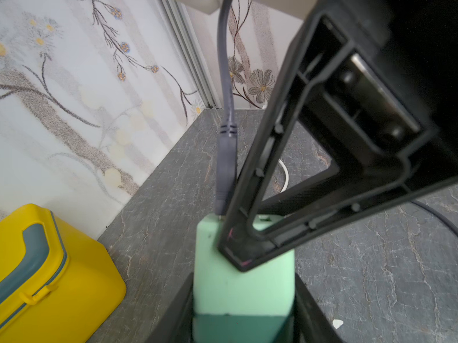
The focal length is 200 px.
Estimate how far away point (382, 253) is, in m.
0.275
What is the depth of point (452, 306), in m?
0.224
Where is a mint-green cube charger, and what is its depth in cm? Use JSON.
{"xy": [244, 303], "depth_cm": 7.4}
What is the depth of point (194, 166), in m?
0.499
